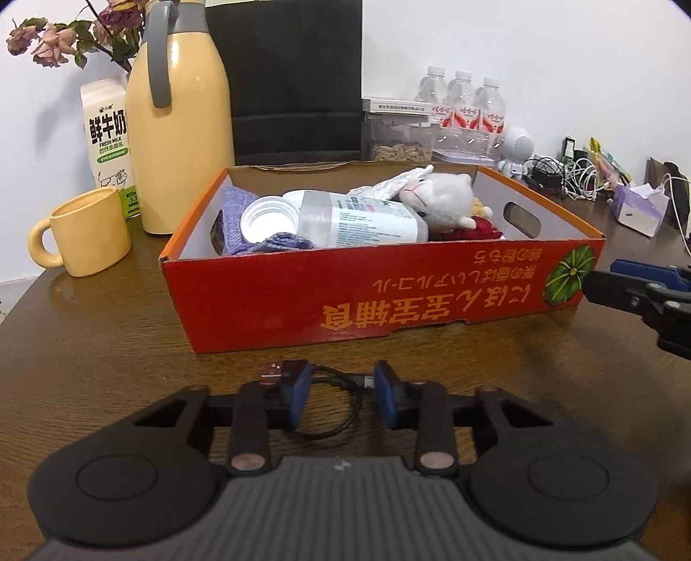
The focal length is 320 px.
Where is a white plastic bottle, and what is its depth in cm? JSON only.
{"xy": [354, 220], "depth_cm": 19.3}
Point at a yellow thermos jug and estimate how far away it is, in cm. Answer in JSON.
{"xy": [181, 116], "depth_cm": 28.2}
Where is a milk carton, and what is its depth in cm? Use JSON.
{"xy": [108, 138], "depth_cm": 33.5}
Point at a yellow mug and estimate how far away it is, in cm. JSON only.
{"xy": [87, 233], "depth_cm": 25.6}
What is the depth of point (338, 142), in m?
0.460
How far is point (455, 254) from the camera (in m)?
0.178
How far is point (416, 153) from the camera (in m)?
0.473
